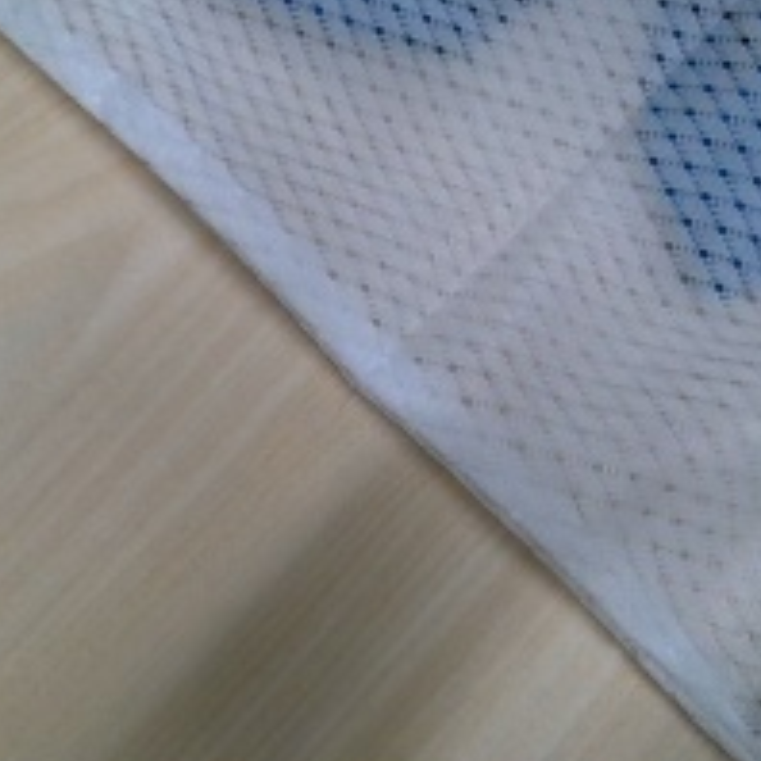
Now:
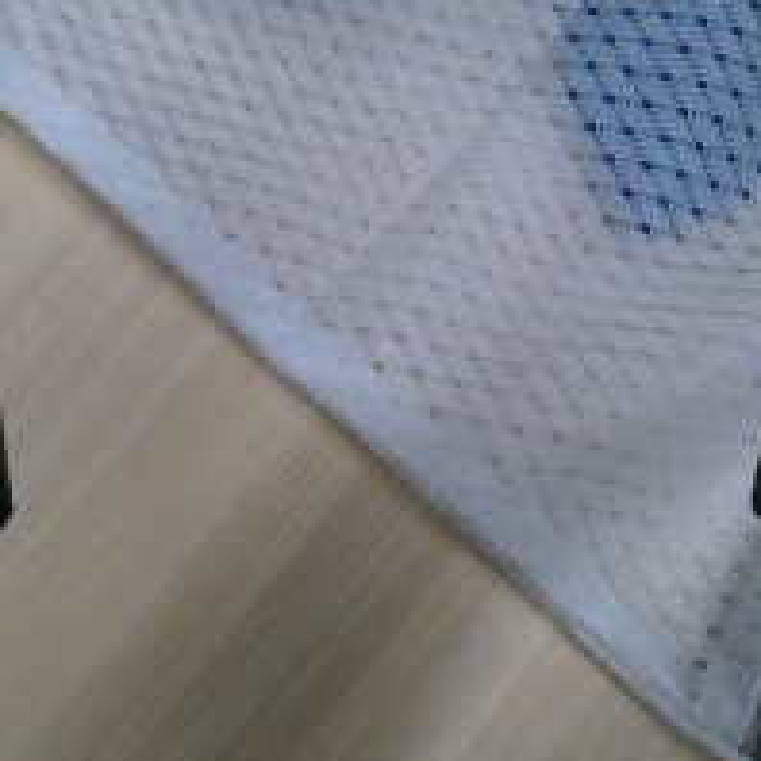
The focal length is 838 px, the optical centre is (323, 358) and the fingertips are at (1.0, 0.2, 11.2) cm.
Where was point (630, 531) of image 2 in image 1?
[699, 570]
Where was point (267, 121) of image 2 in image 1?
[369, 171]
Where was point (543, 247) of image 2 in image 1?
[622, 300]
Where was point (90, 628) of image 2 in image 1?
[187, 629]
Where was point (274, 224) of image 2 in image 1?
[374, 265]
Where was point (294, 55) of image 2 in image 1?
[396, 114]
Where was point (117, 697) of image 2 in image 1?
[209, 696]
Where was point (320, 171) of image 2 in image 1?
[417, 219]
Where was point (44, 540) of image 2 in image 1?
[149, 544]
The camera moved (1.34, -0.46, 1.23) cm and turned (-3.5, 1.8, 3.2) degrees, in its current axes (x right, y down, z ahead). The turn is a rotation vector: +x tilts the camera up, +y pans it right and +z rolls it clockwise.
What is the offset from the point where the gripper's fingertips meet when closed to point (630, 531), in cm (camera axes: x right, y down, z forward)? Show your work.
Match in image 1: (699, 570)
Lens distortion: small
Without the rotation = (699, 570) rotated by (3.5, -1.8, -3.2) degrees = (673, 494)
Shift in x = 673 - 630 = 43 px
Pixels from centre = 673 - 323 = 350 px
Depth = (focal length × move right - pixels from centre × move ahead) / shift = (838 × 1.34 - 350 × 1.23) / 43 = (1122.92 - 430.5) / 43 = 692.42 / 43 = 16.1 cm
Right of the camera = (x - centre x) × depth / focal length = (630 - 323) × 16.1 / 838 = 5.9 cm
Down from the camera = (y - centre y) × depth / focal length = (531 - 358) × 16.1 / 838 = 3.3 cm
Offset = (right, down, depth) - fingertips = (5.9, 3.3, 16.1) - (1.0, 0.2, 11.2) = (4.9, 3.1, 4.9) cm
Would the fingertips close on that exact spot? no
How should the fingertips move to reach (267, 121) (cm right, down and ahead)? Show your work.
Match in image 1: (369, 171)
Lens distortion: small
Without the rotation = (369, 171) rotated by (3.5, -1.8, -3.2) degrees = (331, 115)
Shift in x = 331 - 267 = 64 px
Pixels from centre = 331 - 323 = 8 px
Depth = (focal length × move right - pixels from centre × move ahead) / shift = (838 × 1.34 - 8 × 1.23) / 64 = (1122.92 - 9.84) / 64 = 1113.08 / 64 = 17.4 cm
Right of the camera = (x - centre x) × depth / focal length = (267 - 323) × 17.4 / 838 = -1.2 cm
Down from the camera = (y - centre y) × depth / focal length = (121 - 358) × 17.4 / 838 = -4.9 cm
Offset = (right, down, depth) - fingertips = (-1.2, -4.9, 17.4) - (1.0, 0.2, 11.2) = (-2.2, -5.1, 6.2) cm
Would the fingertips close on that exact spot? no
